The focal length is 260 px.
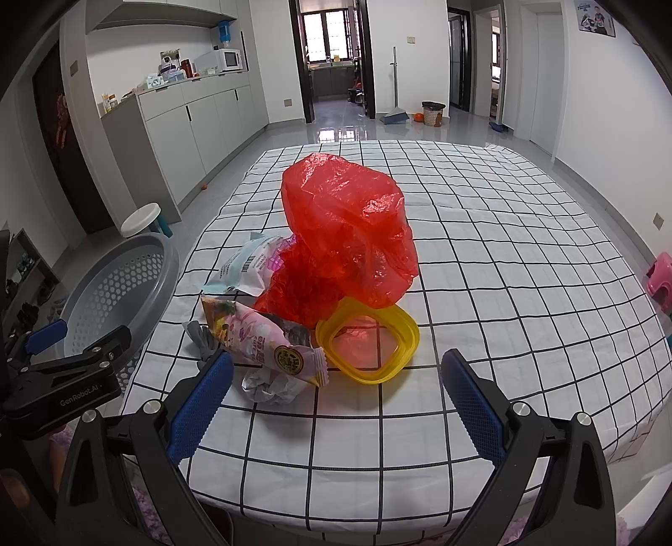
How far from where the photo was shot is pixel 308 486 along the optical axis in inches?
5.18

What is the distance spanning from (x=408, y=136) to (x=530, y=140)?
1889 millimetres

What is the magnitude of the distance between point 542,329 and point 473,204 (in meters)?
0.223

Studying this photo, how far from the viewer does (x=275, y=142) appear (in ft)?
7.044

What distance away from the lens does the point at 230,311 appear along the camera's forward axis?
7.49 inches

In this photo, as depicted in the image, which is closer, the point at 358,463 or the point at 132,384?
the point at 358,463

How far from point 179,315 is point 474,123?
3.839m

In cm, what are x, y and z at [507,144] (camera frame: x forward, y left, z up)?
(200.4, -181.6, 151.5)

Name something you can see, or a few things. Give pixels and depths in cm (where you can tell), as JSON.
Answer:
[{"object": "counter", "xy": [504, 260], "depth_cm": 25.5}, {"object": "red bag", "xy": [349, 227], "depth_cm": 14.0}, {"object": "pink snack wrapper", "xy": [269, 340], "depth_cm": 14.9}, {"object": "crumpled paper", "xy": [269, 386], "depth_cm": 15.9}, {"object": "grey scrap", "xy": [202, 336], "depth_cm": 20.5}, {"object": "yellow lid ring", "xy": [370, 344]}]

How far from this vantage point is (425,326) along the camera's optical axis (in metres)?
0.211

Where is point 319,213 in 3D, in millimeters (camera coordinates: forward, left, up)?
(139, 10, 40)

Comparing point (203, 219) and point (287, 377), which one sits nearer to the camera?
point (287, 377)

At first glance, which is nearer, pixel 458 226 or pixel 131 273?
pixel 458 226

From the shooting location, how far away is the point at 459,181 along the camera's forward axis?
1.284 feet

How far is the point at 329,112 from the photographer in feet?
10.006

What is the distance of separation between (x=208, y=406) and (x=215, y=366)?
0.058ft

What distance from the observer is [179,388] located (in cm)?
7.4

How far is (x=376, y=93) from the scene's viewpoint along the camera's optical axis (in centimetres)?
230.8
